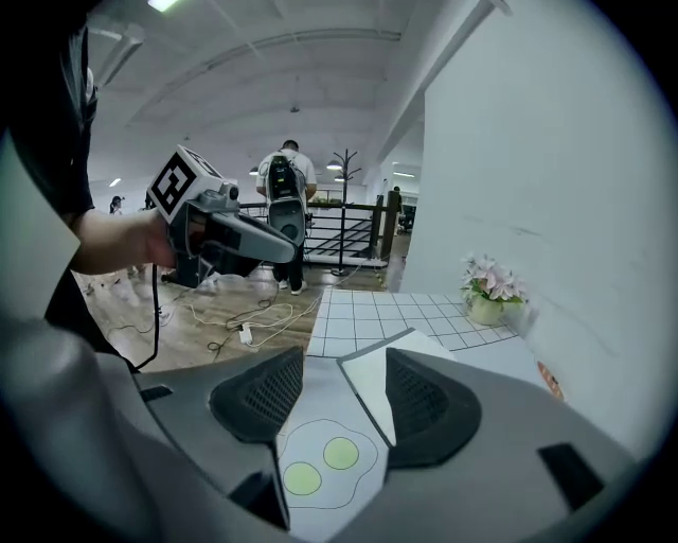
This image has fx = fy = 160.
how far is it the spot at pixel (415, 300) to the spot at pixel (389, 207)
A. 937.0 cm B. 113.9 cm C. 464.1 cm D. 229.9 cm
D.
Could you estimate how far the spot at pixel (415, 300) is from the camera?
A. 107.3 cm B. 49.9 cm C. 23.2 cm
B.
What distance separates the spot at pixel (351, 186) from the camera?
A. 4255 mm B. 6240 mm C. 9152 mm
A.
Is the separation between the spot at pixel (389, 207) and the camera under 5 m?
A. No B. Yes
B.
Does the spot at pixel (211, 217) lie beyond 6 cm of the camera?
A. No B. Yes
B.
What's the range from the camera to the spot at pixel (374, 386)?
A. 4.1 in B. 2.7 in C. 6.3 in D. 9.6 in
D.
